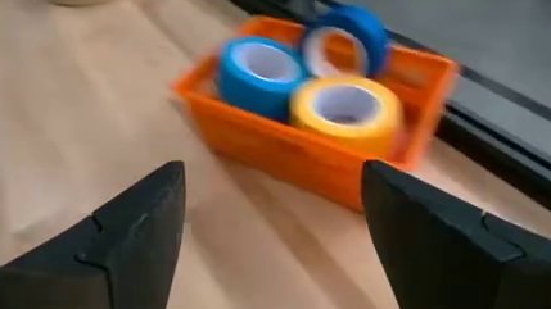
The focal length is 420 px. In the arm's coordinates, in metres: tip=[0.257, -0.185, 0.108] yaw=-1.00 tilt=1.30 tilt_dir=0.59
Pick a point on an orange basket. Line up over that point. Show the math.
Orange basket: pixel (307, 160)
Where the gripper would land: below the image
Offset right in the image ≈ 0.022 m
Offset up in the image ≈ 0.100 m
Image right, in the arm's axes = (cos(yaw), sin(yaw)) = (cos(-1.00), sin(-1.00)) = (0.540, -0.841)
Image up, in the arm's axes = (-sin(yaw), cos(yaw)) = (0.841, 0.540)
Move = offset right · image right + offset up · image up = 0.022 · (0.540, -0.841) + 0.100 · (0.841, 0.540) = (0.096, 0.035) m
Goal = tip + move = (0.257, -0.185) + (0.096, 0.035) = (0.353, -0.150) m
Length of the move = √(0.096² + 0.035²) = 0.102 m
Already lined up (within 0.02 m)? 0.102 ≥ 0.02, so no
